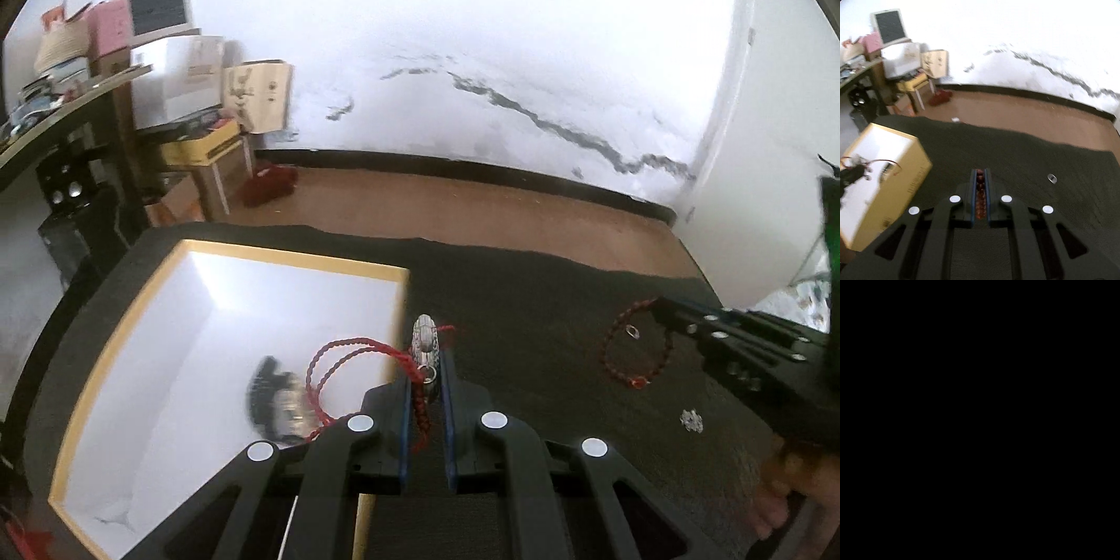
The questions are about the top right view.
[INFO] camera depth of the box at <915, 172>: 28.4 cm
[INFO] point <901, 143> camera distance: 32.3 cm
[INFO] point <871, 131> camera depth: 33.7 cm
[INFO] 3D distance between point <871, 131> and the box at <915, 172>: 24.6 cm
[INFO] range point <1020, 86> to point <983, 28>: 77.5 cm
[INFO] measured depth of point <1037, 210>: 6.5 cm
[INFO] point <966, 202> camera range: 7.5 cm
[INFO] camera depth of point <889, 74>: 101.5 cm
